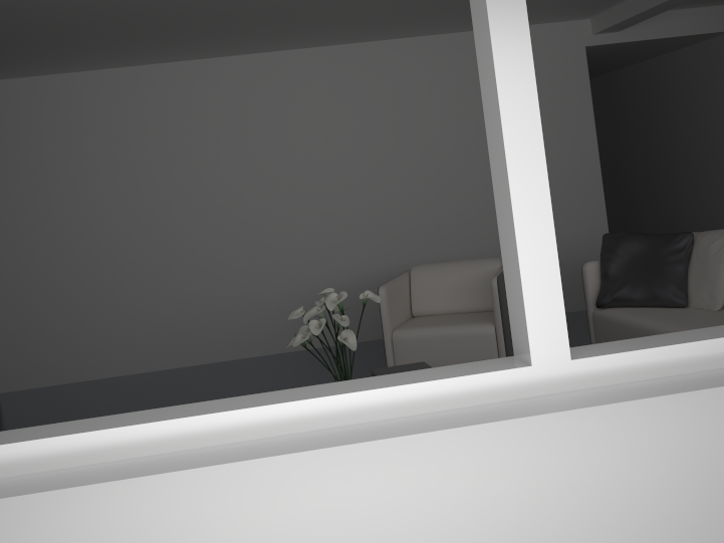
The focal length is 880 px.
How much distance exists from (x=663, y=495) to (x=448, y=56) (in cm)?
576

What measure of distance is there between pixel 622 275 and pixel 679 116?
4.21 metres

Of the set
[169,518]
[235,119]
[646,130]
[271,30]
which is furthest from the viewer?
[646,130]

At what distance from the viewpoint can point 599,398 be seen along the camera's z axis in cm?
170

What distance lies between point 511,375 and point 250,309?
5726mm

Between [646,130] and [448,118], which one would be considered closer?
[448,118]

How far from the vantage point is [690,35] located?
7.74 meters

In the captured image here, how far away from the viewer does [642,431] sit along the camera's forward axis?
2.15 meters

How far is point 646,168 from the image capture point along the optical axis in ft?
32.5

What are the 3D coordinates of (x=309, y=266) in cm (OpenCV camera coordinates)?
(-44, -5, 740)

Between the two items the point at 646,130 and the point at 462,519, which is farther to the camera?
the point at 646,130

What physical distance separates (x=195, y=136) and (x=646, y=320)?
3905mm

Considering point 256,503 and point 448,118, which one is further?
point 448,118

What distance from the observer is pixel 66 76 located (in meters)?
6.98

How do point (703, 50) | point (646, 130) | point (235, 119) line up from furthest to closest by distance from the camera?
point (646, 130)
point (703, 50)
point (235, 119)

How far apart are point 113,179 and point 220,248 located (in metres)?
1.04

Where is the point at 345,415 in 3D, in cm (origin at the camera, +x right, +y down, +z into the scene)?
(-3, 27, 172)

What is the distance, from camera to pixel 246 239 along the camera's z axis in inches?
288

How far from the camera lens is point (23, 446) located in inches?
64.6

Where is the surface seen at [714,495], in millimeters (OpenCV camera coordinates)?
(829, 521, 2189)

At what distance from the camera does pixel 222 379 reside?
664 centimetres

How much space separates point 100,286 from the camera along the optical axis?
23.5 feet

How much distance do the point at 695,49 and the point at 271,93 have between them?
166 inches
